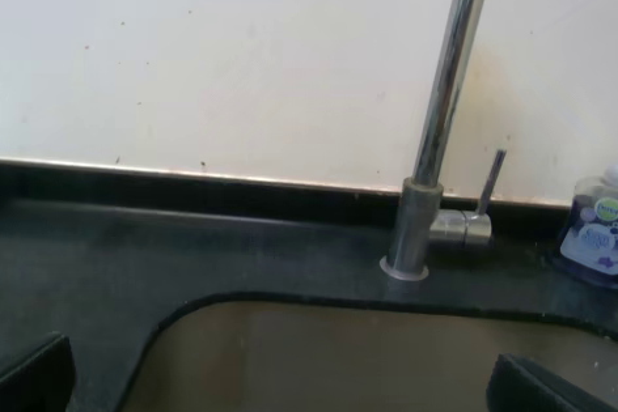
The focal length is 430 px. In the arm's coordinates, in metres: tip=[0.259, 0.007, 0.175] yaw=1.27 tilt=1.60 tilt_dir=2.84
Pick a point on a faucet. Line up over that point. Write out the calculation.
Faucet: pixel (427, 224)
Where the gripper would land: below the picture
Gap right in the picture ≈ 0.130 m
Gap up in the picture ≈ 0.270 m
Picture right, in the arm's axes = (cos(yaw), sin(yaw)) = (cos(1.27), sin(1.27)) = (0.296, 0.955)
Picture up, in the arm's axes = (-sin(yaw), cos(yaw)) = (-0.955, 0.296)
Move = gap right × picture right + gap up × picture up = 0.130 × (0.296, 0.955) + 0.270 × (-0.955, 0.296) = (-0.219, 0.204) m
New position = tip + move = (0.259, 0.007) + (-0.219, 0.204) = (0.040, 0.211) m
Length of the move = √((-0.219)² + 0.204²) = 0.299 m
Already lined up (within 0.02 m)? 0.299 ≥ 0.02, so no
